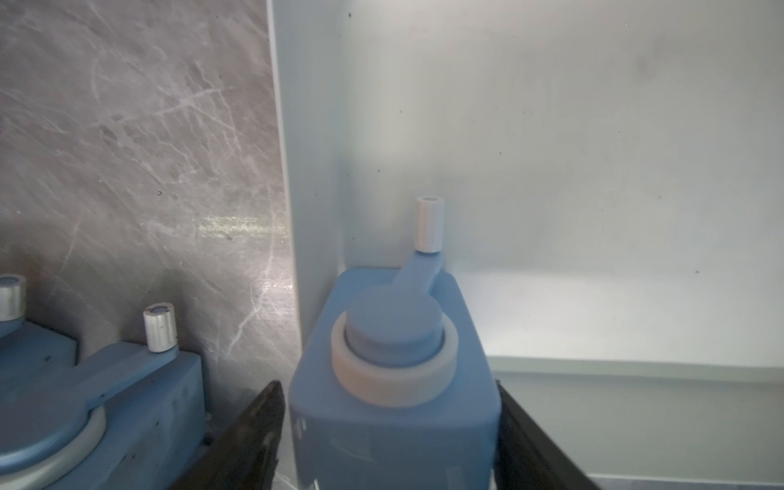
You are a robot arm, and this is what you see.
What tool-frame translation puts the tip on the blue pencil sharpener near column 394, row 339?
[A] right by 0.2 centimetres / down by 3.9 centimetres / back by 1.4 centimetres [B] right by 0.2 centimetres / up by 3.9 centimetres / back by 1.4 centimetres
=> B
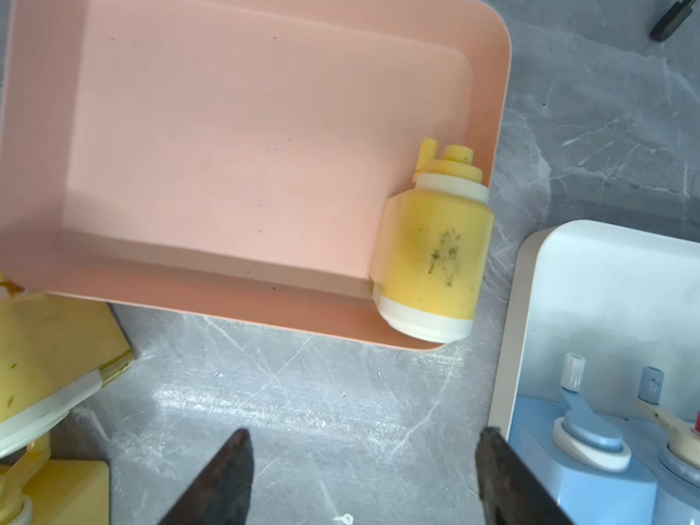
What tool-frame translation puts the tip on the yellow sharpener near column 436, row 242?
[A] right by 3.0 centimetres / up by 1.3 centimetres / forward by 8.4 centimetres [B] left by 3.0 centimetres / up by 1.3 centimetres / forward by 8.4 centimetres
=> A
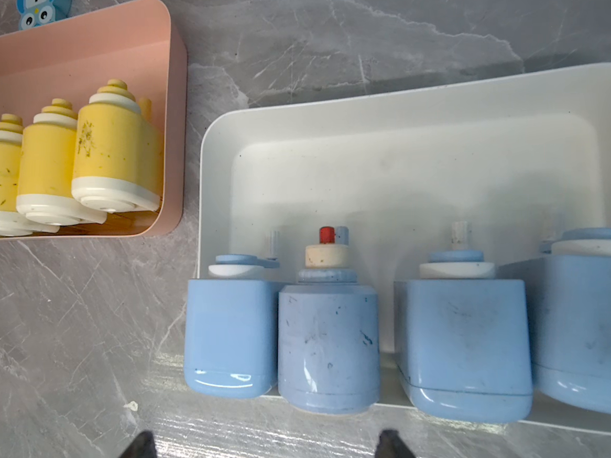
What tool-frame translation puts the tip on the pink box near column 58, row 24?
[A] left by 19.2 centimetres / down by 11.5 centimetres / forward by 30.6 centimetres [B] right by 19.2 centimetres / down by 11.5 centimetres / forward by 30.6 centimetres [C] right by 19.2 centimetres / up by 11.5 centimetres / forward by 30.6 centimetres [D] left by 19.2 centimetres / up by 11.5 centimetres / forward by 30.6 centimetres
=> D
